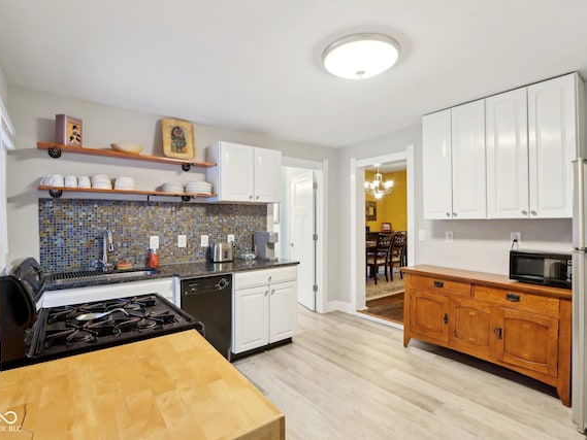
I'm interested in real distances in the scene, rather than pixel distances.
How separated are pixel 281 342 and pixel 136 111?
106 inches

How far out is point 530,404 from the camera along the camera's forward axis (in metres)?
2.16

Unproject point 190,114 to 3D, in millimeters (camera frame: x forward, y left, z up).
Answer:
(3167, 1017, 1042)

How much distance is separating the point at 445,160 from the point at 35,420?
322 centimetres

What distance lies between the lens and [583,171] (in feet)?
6.09

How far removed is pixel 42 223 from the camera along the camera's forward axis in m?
2.59

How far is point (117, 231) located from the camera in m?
2.92

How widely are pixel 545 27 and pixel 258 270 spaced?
2.71m

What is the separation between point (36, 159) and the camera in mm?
2596

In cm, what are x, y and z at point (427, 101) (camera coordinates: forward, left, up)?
(282, -122, 107)

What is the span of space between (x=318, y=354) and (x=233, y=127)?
8.46 feet

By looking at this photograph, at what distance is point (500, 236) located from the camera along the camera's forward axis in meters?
2.87

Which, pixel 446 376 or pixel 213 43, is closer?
pixel 213 43

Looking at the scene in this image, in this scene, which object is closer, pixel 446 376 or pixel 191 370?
pixel 191 370

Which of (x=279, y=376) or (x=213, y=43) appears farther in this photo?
(x=279, y=376)

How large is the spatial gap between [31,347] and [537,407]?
2.89 m

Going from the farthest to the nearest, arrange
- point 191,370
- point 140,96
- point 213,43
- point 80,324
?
point 140,96, point 213,43, point 80,324, point 191,370

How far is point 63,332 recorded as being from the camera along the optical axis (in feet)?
3.96

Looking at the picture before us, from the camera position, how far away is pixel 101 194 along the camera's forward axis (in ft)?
9.31

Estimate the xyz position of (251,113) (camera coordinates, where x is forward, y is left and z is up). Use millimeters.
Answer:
(3150, 415, 1053)

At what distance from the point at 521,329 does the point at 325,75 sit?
95.9 inches

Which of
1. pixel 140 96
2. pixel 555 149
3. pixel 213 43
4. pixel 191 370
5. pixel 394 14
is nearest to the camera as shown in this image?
pixel 191 370

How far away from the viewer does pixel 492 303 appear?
2531 millimetres
